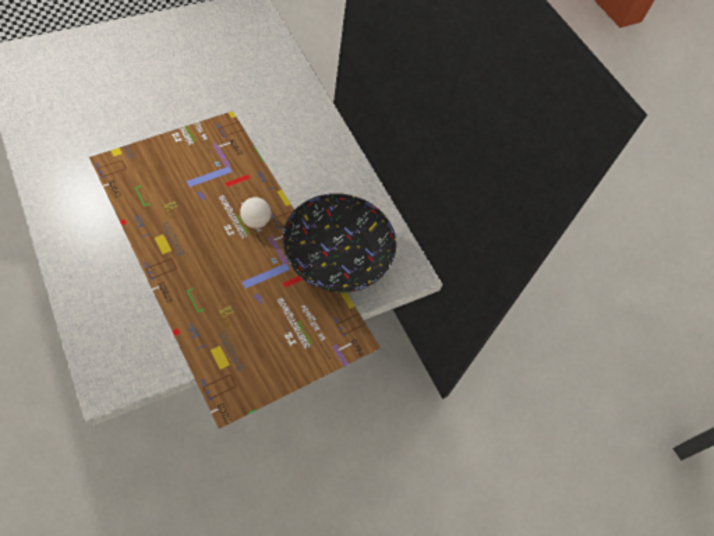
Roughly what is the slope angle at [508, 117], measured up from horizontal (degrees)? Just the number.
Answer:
90
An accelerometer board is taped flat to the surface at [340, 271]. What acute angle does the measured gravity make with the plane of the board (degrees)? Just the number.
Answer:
90
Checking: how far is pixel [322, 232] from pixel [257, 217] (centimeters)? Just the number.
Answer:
12.9
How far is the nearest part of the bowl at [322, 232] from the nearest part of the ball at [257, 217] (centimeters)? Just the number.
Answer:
4.0
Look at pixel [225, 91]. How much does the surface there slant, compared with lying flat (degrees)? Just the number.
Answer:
0
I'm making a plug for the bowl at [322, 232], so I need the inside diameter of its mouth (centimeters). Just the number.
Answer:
20.2
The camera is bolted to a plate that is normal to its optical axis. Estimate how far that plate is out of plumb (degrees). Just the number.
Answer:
59
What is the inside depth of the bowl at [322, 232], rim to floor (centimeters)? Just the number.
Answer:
4.7
